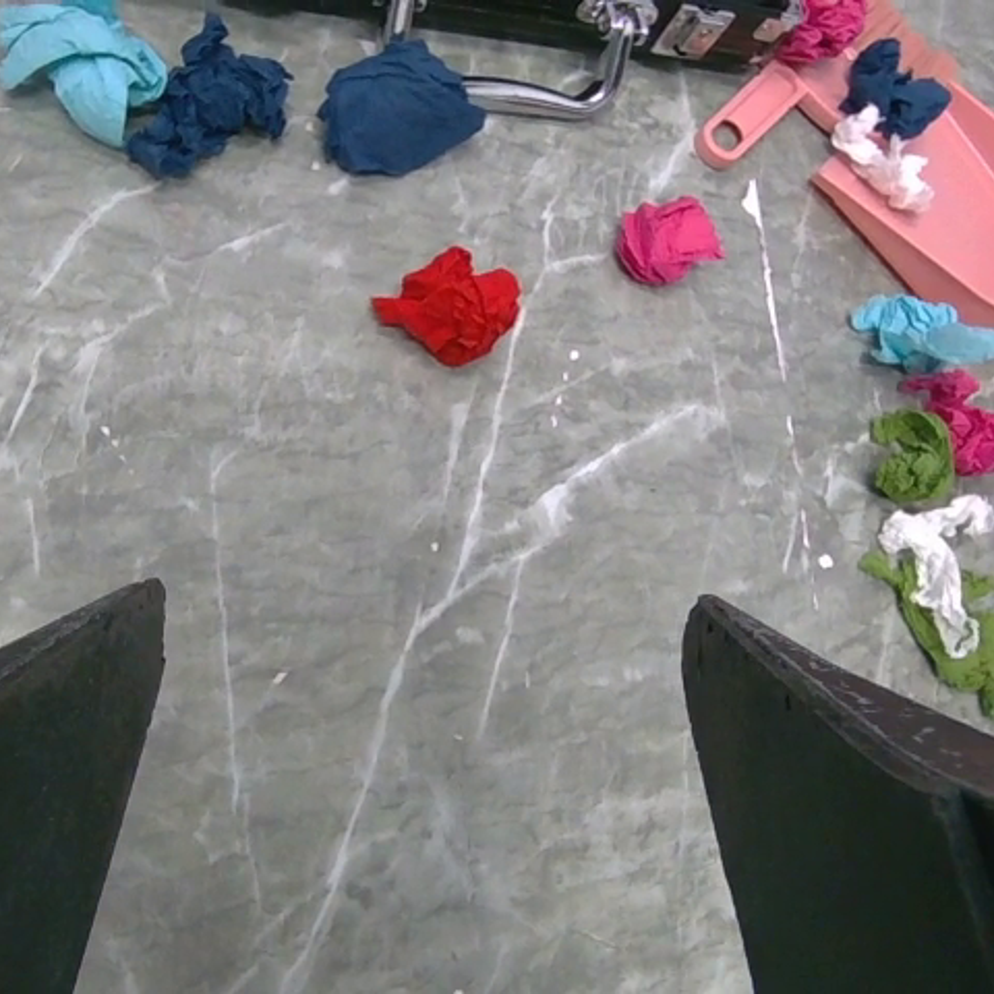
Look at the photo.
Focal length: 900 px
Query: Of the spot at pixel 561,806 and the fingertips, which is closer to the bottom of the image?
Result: the spot at pixel 561,806
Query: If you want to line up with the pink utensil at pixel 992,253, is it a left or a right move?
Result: right
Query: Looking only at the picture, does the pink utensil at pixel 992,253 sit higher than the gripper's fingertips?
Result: yes
